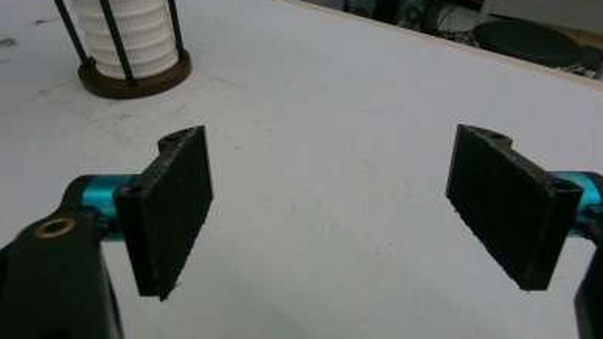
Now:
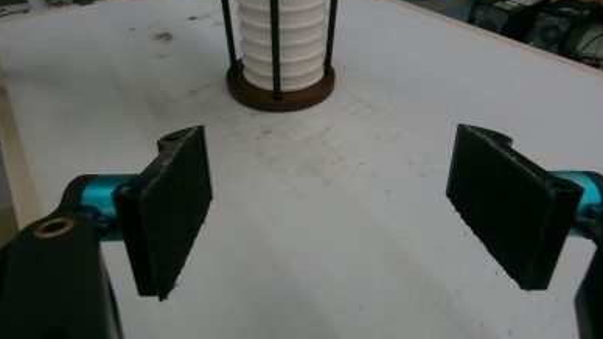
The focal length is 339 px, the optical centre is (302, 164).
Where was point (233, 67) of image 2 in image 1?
[85, 63]
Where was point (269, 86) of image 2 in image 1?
[121, 74]
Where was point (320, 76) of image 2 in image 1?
[175, 61]
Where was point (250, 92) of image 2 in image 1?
[104, 83]
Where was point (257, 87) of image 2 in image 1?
[110, 78]
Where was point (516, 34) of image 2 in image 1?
[386, 18]
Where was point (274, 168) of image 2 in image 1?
[131, 146]
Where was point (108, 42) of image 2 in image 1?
out of view
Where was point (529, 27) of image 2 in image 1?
[395, 10]
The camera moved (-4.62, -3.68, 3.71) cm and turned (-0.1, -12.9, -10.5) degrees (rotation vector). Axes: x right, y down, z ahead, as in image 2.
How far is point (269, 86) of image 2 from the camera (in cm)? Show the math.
In image 1: (121, 74)
Lens distortion: small
Corrected for the turn = (121, 74) rotated by (0.1, 12.9, 10.5) degrees = (227, 58)
Disparity in x = 227 − 269 = -42 px
Pixels from centre = 227 − 302 = -75 px
Depth = (focal length × move right − pixels from centre × move ahead) ÷ disparity = (339 × (-4.62) − (-75) × 3.71) ÷ (-42) = (-1566.18 − (-278.25)) ÷ (-42) = -1287.93 ÷ (-42) = 30.7 cm
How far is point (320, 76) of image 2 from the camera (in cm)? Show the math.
In image 1: (175, 61)
Lens distortion: small
Corrected for the turn = (175, 61) rotated by (0.1, 12.9, 10.5) degrees = (276, 52)
Disparity in x = 276 − 320 = -44 px
Pixels from centre = 276 − 302 = -26 px
Depth = (focal length × move right − pixels from centre × move ahead) ÷ disparity = (339 × (-4.62) − (-26) × 3.71) ÷ (-44) = (-1566.18 − (-96.46)) ÷ (-44) = -1469.72 ÷ (-44) = 33.4 cm
